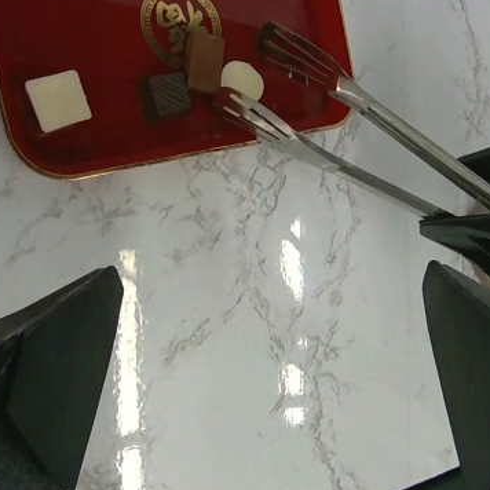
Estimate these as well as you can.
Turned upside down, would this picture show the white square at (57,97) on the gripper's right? yes
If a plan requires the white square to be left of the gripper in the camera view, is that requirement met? yes
